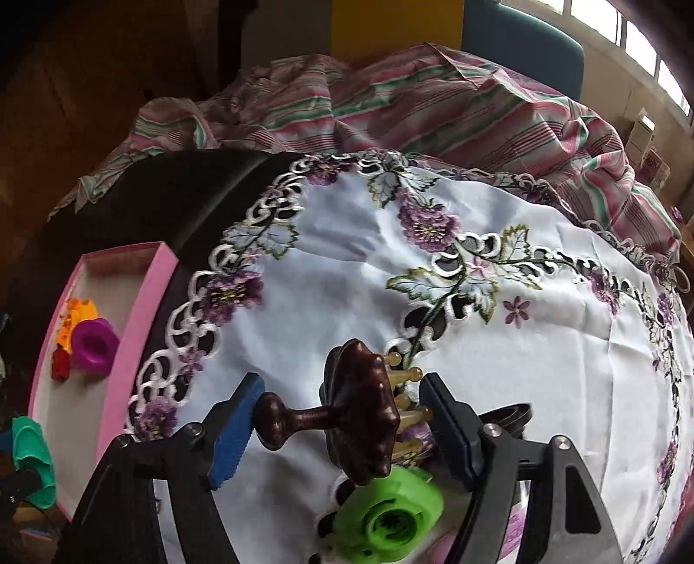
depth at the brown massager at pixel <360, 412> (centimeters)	9
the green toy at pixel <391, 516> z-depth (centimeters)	11
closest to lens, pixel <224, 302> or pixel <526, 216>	pixel <224, 302>
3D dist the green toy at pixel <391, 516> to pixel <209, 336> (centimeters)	18
